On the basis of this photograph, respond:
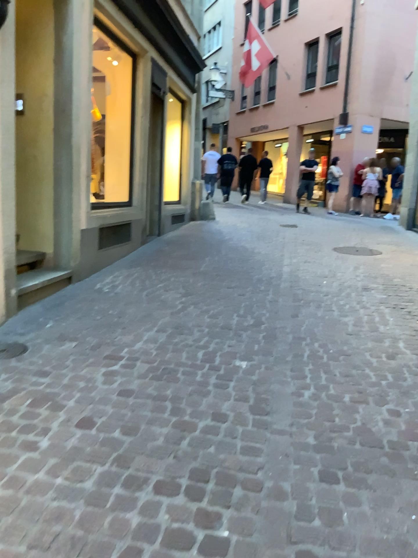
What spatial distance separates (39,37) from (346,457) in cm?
424

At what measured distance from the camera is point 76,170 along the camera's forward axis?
174 inches

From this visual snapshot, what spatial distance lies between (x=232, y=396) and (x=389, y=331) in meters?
1.69

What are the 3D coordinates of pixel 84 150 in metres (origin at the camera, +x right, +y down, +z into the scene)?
(-1.19, -1.18, 4.48)

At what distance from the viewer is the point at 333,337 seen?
344 cm

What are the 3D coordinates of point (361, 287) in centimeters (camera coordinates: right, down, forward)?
(163, 16, 493)

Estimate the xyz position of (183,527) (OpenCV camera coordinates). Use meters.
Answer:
(-0.09, 0.88, 1.60)

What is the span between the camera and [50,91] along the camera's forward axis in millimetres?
4289

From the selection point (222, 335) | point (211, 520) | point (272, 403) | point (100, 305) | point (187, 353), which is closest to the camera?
point (211, 520)

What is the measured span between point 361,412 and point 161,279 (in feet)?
9.30

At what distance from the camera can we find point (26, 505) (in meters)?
1.66

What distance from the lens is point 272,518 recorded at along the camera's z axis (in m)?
1.66

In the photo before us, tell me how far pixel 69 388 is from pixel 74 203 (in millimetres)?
2373

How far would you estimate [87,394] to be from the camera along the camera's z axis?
2463 mm

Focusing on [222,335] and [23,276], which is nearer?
[222,335]

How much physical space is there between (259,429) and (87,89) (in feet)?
11.7

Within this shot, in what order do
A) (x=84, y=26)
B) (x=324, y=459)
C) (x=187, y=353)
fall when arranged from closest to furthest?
(x=324, y=459), (x=187, y=353), (x=84, y=26)

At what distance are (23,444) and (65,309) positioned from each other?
1850 mm

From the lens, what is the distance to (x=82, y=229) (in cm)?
462

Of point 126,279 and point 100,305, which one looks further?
point 126,279

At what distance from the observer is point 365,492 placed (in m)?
1.80

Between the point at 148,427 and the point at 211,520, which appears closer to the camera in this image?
the point at 211,520

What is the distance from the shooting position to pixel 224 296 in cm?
438
